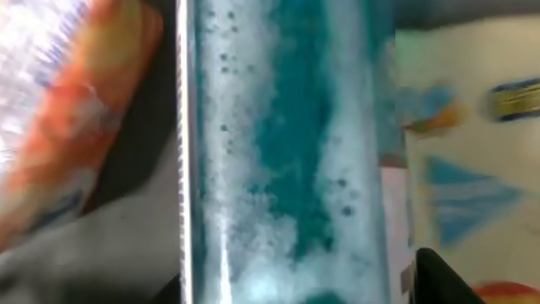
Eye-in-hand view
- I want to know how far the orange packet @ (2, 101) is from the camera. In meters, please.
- 0.102 meters
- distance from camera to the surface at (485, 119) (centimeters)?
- 13.1 centimeters
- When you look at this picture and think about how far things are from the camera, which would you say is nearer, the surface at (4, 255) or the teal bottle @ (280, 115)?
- The teal bottle @ (280, 115)
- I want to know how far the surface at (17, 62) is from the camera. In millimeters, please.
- 101 millimeters
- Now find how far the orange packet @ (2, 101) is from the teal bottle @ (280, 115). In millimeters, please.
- 71 millimeters
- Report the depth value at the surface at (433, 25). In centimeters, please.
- 14.1 centimeters
